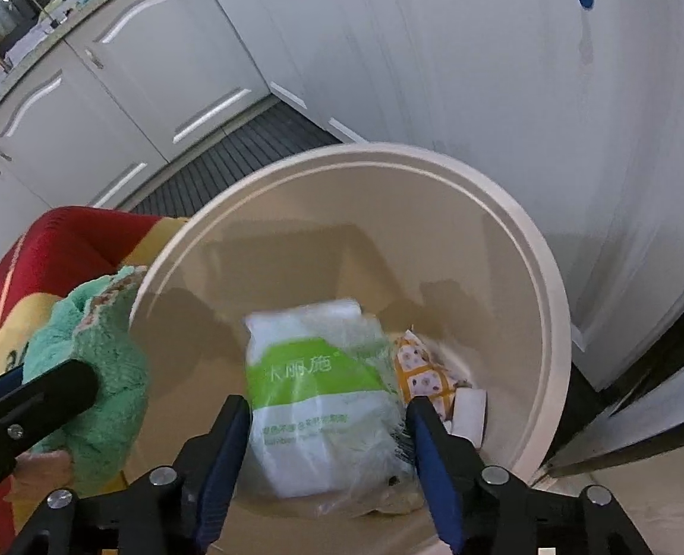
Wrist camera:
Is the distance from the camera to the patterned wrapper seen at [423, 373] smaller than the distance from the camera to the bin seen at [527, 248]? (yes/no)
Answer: No.
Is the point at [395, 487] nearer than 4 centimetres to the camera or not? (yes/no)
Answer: No.
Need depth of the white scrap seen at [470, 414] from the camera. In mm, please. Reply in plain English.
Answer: Measured from the camera, the white scrap seen at [470, 414] is 319 millimetres away.
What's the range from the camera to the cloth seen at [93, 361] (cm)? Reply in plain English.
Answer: Measured from the camera, the cloth seen at [93, 361] is 10.9 centimetres away.
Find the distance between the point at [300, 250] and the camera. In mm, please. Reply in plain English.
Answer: Looking through the camera, the point at [300, 250] is about 305 millimetres away.
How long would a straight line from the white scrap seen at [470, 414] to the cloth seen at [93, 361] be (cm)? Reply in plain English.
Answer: The actual distance between the white scrap seen at [470, 414] and the cloth seen at [93, 361] is close to 31.7 centimetres.
